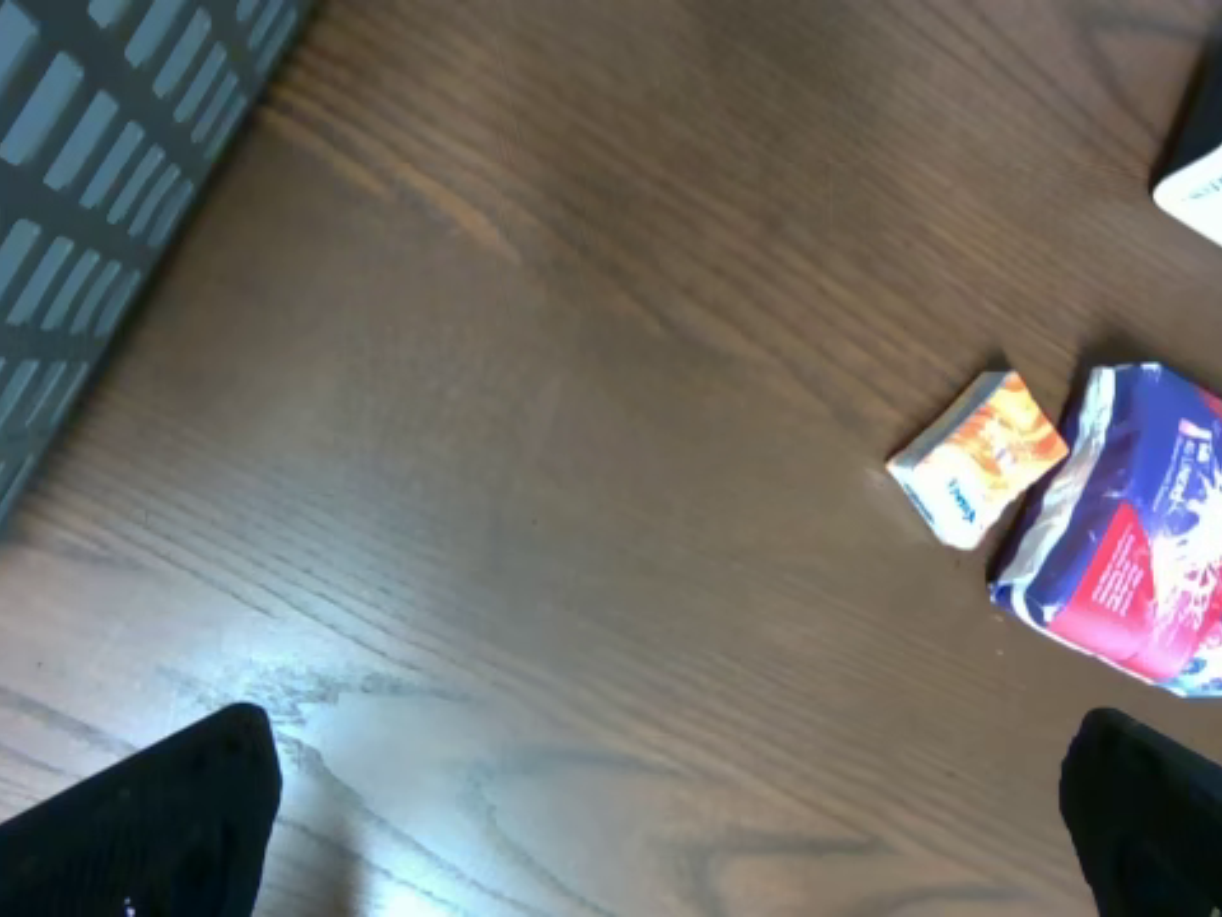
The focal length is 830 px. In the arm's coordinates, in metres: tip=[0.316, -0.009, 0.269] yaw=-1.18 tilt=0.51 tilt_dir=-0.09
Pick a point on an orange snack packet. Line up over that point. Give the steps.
Orange snack packet: at (991, 447)
Where the gripper would land: (502, 532)
Error right in the image ~ 0.221 m
Error up in the image ~ 0.040 m
Image right, in the arm's axes = (cos(yaw), sin(yaw)) = (cos(-1.18), sin(-1.18)) = (0.381, -0.925)
Image up, in the arm's axes = (-sin(yaw), cos(yaw)) = (0.925, 0.381)
Move = error right * image right + error up * image up = 0.221 * (0.381, -0.925) + 0.040 * (0.925, 0.381) = (0.121, -0.189) m
Target = tip + move = (0.316, -0.009) + (0.121, -0.189) = (0.437, -0.198) m
Distance to move = sqrt(0.121**2 + (-0.189)**2) = 0.224 m
Already lined up (within 0.02 m)? 0.224 >= 0.02, so no
